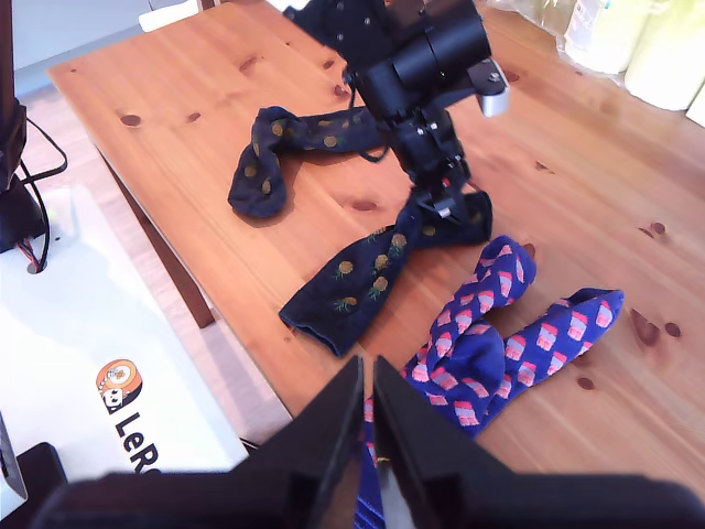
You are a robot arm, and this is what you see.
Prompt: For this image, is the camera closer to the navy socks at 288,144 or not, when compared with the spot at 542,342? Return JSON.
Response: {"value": false}

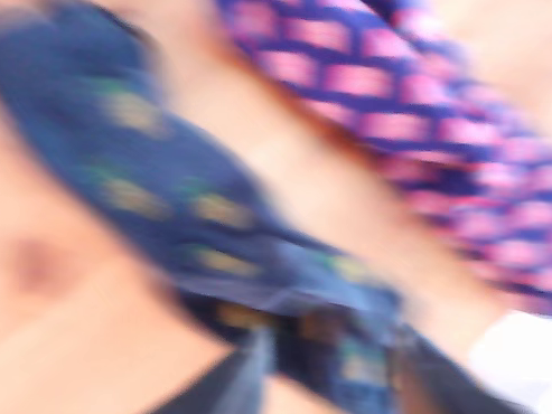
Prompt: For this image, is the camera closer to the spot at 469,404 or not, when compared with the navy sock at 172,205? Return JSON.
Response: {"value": true}

